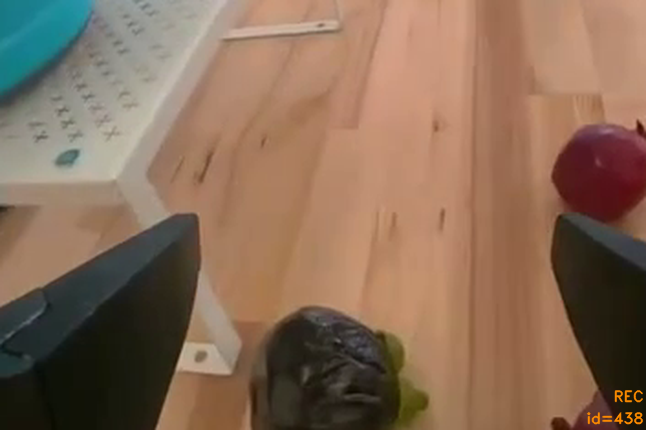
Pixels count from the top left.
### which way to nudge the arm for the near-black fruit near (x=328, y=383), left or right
left

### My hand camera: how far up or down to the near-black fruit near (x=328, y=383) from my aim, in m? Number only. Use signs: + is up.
-0.103

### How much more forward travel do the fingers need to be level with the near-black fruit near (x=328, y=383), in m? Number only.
0.076

